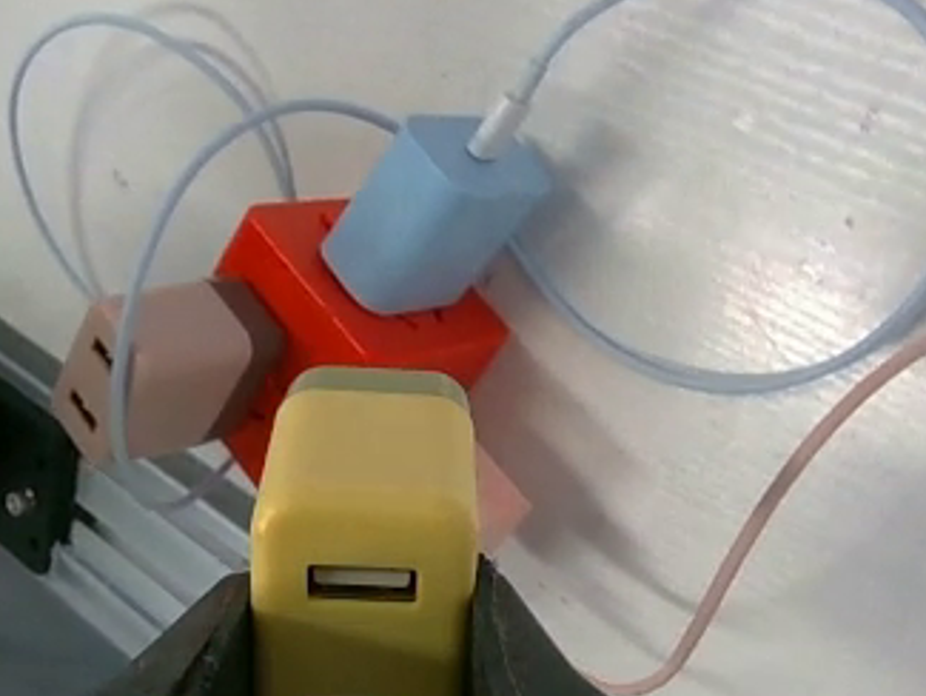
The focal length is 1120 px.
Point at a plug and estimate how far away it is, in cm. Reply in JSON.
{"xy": [440, 209], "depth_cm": 25.8}
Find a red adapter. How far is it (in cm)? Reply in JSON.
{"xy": [274, 252], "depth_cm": 28.0}
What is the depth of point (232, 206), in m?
0.37
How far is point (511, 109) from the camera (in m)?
0.26
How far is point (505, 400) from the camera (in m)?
0.32
